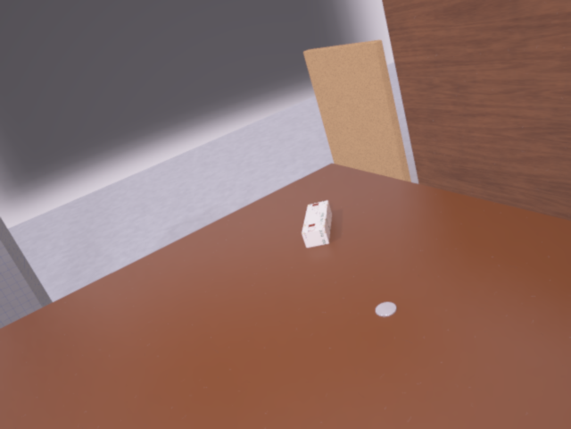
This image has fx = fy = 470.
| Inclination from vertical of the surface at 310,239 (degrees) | 0 |
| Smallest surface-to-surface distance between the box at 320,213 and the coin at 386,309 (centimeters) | 19.0 |
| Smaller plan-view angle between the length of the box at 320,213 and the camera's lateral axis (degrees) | 82 |
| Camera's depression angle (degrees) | 23 |
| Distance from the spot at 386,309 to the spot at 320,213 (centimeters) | 26.3 |
